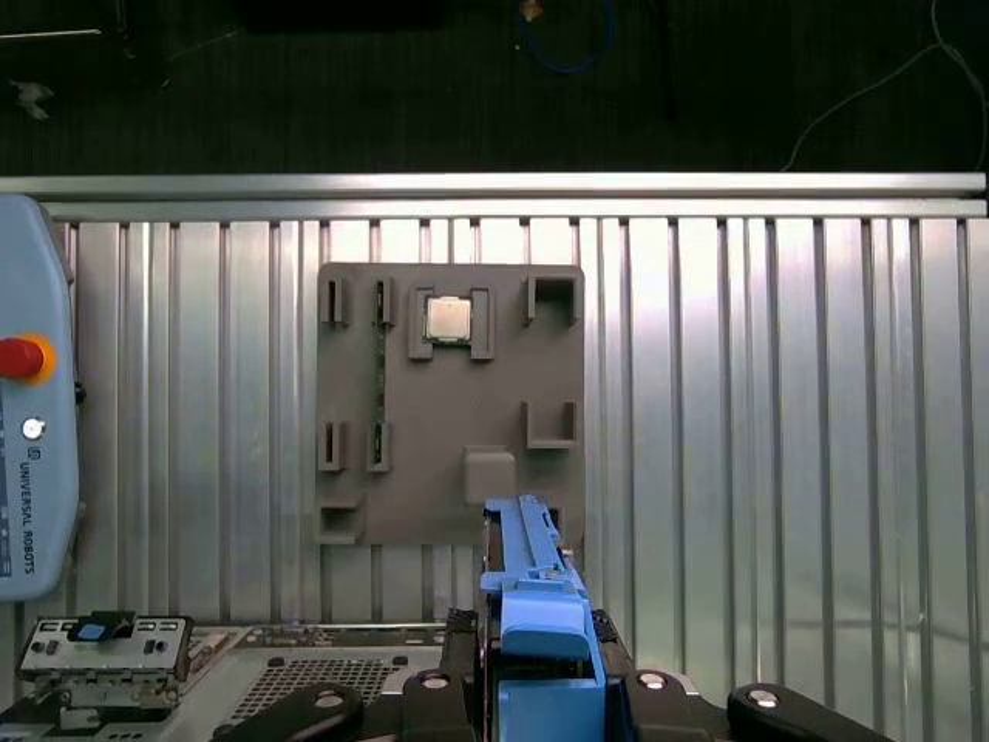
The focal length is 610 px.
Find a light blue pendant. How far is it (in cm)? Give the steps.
Position in the image: (31, 449)
Edge pixels: (39, 206), (39, 597)
Span in the image = 597 - 206 = 391 px
Actual span ≈ 28.1 cm
Depth = focal length × actual span / span in the image = 610 × 28.1 / 391 = 43.8 cm
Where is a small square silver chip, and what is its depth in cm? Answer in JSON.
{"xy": [450, 317], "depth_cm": 46.0}
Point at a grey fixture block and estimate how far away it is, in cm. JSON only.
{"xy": [450, 402], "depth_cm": 47.0}
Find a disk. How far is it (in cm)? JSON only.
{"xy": [533, 620], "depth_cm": 12.1}
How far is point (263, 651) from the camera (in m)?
0.413
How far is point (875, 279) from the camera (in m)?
0.490
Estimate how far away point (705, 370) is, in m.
0.485
